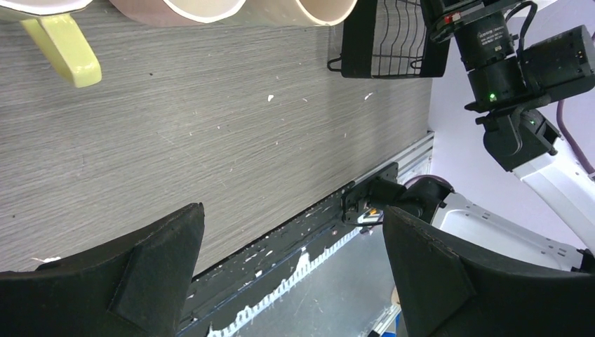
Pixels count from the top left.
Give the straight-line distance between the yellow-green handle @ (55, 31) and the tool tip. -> 150 mm
